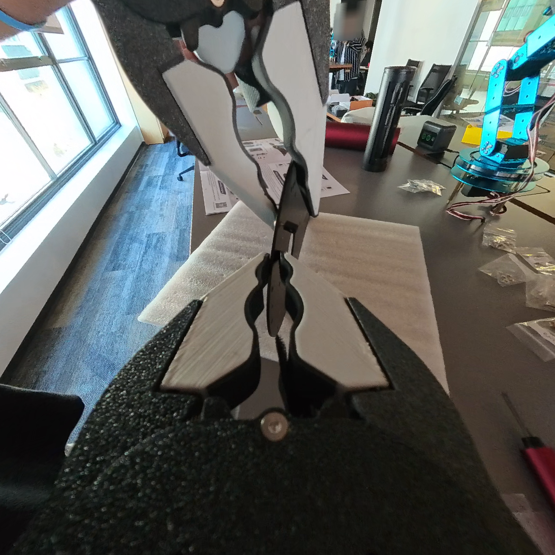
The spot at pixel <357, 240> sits 35.1 cm from the camera.
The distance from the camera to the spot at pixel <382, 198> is 45.0 cm.
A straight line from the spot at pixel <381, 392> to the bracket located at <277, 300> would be 11.0 cm long.
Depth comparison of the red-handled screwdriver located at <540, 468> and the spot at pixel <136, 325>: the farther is the spot at pixel <136, 325>.
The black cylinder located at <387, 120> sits 47.4 cm from the camera.
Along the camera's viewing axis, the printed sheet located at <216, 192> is 47.8 cm out.
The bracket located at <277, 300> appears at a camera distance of 16.8 cm.
